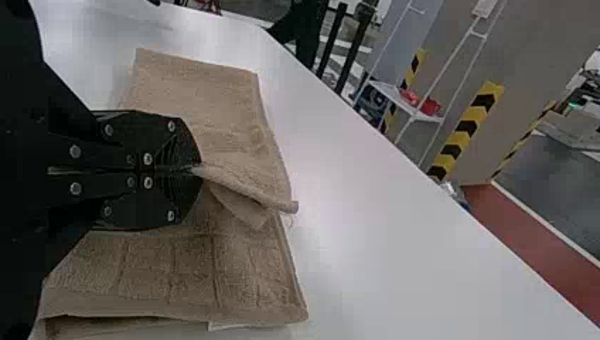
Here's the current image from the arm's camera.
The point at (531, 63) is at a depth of 1.85 m.
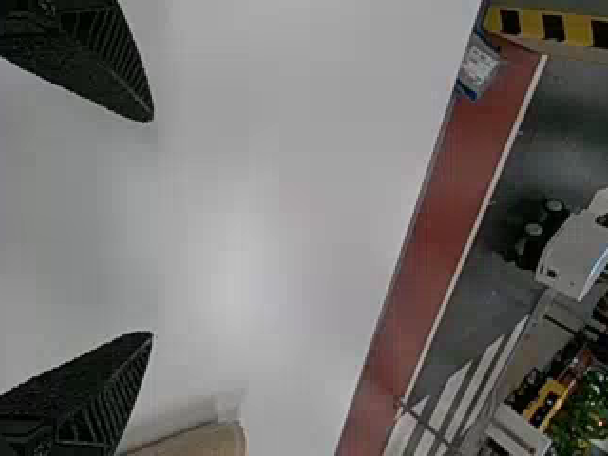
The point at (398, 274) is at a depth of 2.38 m.
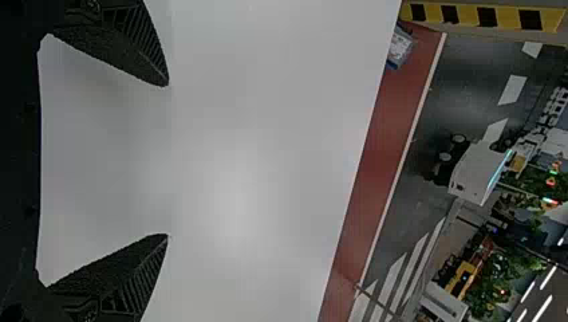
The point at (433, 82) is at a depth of 2.72 m.
